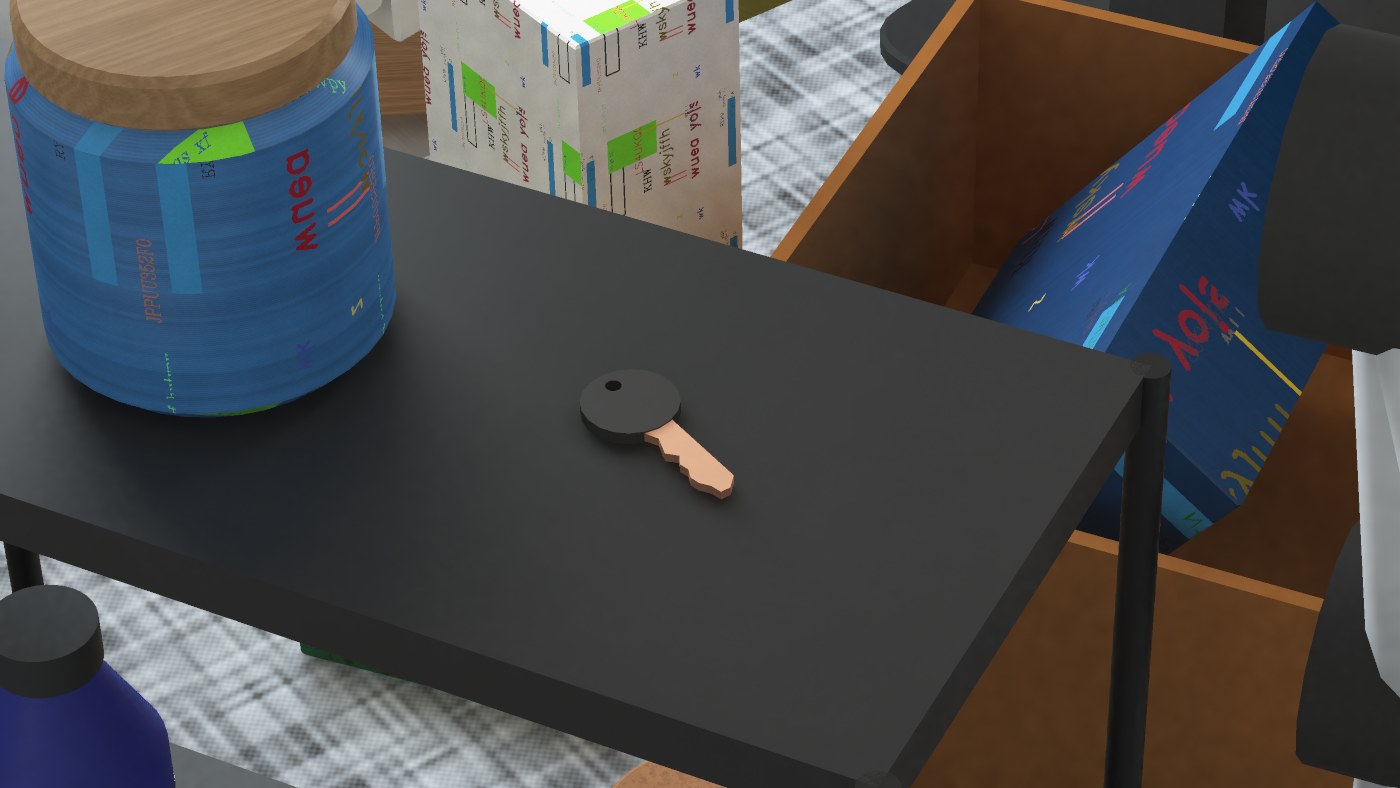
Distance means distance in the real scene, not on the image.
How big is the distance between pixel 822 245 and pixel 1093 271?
9.1 centimetres

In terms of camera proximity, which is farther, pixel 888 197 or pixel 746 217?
pixel 746 217

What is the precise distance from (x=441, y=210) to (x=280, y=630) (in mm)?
145

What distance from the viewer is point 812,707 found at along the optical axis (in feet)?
2.827

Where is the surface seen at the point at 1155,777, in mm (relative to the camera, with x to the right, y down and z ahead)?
(135, 114, 1173)

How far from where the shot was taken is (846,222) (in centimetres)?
128.1

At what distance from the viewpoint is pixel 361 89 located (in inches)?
35.86

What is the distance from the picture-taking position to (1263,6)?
1.469 m

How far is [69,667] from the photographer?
1030 millimetres

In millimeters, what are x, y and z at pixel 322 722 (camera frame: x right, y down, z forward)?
(-120, 104, 1252)

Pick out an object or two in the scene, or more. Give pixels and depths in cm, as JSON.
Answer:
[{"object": "key", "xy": [650, 420], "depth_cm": 93.3}]

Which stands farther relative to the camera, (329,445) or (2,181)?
(2,181)

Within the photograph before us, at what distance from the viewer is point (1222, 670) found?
1.135 meters

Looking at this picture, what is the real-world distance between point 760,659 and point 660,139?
0.427m

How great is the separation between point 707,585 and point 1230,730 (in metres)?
0.302

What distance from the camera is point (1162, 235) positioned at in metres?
1.184

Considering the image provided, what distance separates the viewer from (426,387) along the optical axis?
3.116 ft

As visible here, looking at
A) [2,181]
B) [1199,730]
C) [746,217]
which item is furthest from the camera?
[746,217]
